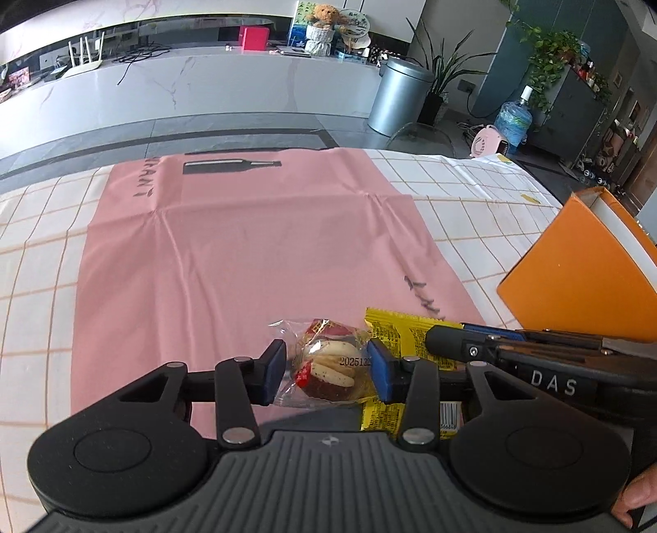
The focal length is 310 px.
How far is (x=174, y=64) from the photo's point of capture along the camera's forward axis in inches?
37.85

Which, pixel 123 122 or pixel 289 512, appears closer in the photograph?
pixel 289 512

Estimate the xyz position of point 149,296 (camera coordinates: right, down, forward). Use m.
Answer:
(-0.116, 0.015, 0.172)

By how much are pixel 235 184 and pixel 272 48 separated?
141.5 centimetres

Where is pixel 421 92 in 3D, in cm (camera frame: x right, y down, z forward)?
(45.3, -89.2, 126.0)

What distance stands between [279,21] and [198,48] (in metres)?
0.441

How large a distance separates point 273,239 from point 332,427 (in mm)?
140

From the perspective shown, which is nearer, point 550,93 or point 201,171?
point 201,171

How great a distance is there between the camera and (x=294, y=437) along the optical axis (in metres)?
0.059

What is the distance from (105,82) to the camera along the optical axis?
0.856 meters

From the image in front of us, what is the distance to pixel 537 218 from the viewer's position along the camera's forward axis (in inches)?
14.61

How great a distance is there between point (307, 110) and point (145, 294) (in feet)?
4.897

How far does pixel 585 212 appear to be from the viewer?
15.9cm

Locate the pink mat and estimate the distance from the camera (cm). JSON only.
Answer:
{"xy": [246, 246], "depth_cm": 21.6}

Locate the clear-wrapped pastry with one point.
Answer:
(329, 367)

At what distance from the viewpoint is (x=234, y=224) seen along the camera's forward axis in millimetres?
227

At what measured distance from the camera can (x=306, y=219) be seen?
24.8 centimetres

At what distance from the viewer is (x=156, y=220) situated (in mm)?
211

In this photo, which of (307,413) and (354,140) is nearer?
(307,413)
